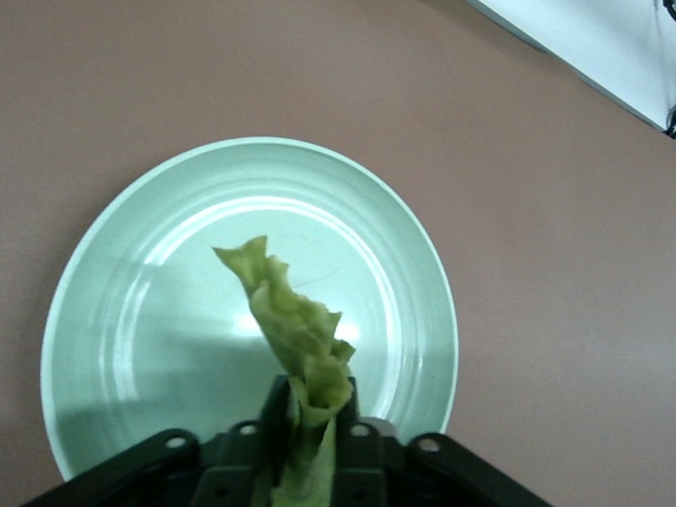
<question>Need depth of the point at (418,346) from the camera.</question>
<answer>9.2 in.</answer>
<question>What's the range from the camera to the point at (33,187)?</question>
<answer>Around 6.7 in.</answer>
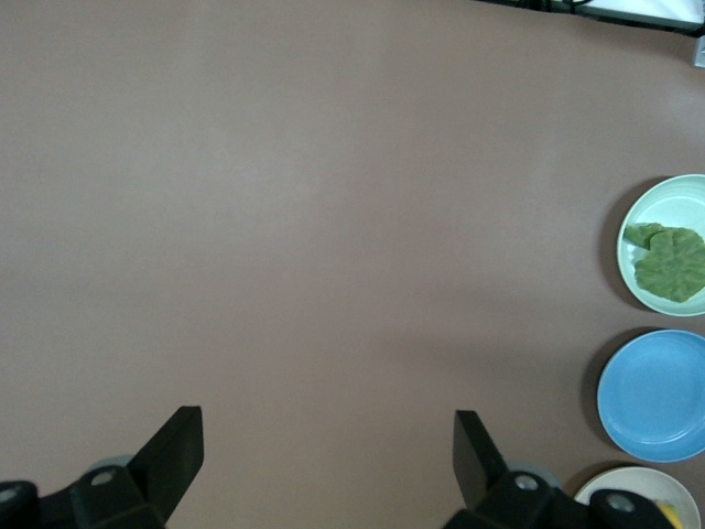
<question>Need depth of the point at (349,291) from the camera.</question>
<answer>24.5 in.</answer>
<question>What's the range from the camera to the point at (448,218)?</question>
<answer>Around 24.1 in.</answer>
